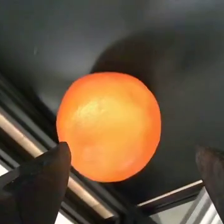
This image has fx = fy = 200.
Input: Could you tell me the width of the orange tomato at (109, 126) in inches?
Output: Approximately 2.7 inches
